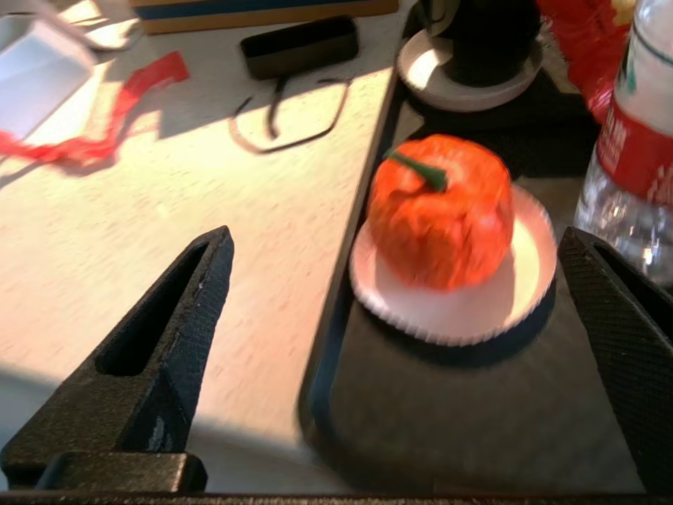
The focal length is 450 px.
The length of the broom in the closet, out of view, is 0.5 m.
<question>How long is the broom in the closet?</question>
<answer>The broom in the closet is 0.5 m long.</answer>
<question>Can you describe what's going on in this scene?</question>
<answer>A gripper is reaching over a sunlit, light-coloured surface with a dark tray on it. An orange pumpkin rests on a pale plate on the tray, near a clear bottle with a red label. A red strip and a few other items lie further back.</answer>
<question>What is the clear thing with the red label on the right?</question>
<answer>A plastic bottle.</answer>
<question>How far off is the spot at (465, 418) from the black tray near (472, 414), in centimeters?</question>
<answer>0.4 cm</answer>
<question>Checking: how far is the spot at (385, 392) from my camera right now, in centimeters?</question>
<answer>21.5 cm</answer>
<question>Camera-to-black tray near (472, 414) range, in centimeters?</question>
<answer>20.1 cm</answer>
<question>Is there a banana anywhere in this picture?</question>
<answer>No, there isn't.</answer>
